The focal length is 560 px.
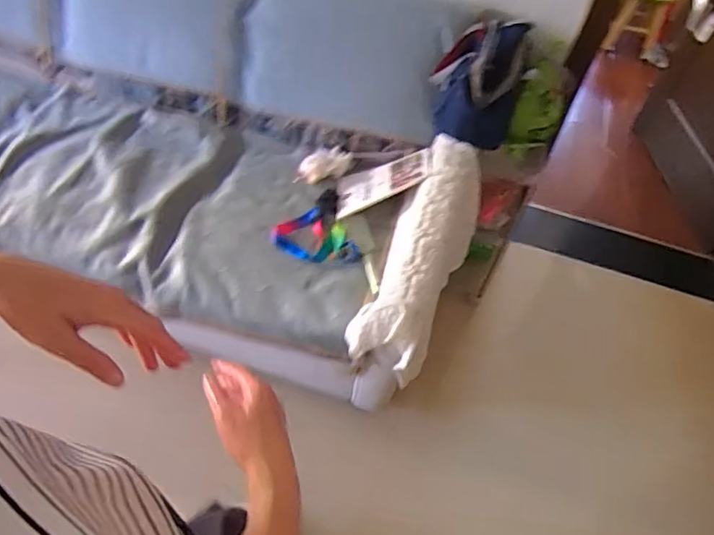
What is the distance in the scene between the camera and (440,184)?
134.9cm

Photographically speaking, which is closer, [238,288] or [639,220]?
[238,288]

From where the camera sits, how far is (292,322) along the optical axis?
133.8cm

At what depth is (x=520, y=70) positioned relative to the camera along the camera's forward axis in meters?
1.300

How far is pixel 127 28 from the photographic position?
5.608 ft

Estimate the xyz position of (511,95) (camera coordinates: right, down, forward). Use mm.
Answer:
(376, -419, 1355)

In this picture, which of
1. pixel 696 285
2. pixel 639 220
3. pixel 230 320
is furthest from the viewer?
pixel 639 220

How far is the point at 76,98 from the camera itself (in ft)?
5.908

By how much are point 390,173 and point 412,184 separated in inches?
6.05

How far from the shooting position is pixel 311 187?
5.111ft

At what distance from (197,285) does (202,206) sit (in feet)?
0.755

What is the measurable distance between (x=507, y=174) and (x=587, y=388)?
0.987 meters

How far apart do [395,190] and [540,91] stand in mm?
427

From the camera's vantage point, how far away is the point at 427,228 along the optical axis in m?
1.256

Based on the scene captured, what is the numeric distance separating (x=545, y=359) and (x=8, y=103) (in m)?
2.084

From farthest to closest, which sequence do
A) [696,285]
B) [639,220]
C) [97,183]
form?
[639,220] → [696,285] → [97,183]

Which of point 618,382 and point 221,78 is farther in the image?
point 618,382

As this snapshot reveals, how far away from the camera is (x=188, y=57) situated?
1.695 metres

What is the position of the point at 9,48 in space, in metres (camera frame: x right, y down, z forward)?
(-1.088, -0.687, 1.745)

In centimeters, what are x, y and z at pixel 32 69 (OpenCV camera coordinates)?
(-102.8, -63.0, 176.9)

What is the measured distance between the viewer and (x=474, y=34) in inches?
54.89

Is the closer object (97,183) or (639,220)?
(97,183)

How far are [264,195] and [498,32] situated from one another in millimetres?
745
